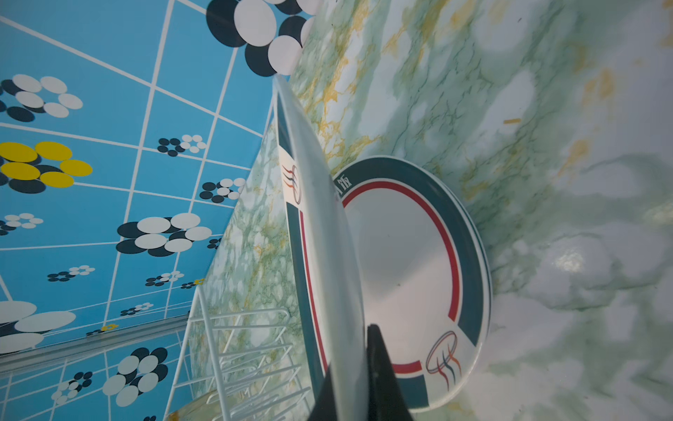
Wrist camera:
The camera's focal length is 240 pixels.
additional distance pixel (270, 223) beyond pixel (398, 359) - 20 cm
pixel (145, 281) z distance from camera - 63 cm
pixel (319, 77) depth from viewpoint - 31 cm
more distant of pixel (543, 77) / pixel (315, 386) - Pixel (543, 77)
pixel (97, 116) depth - 33 cm
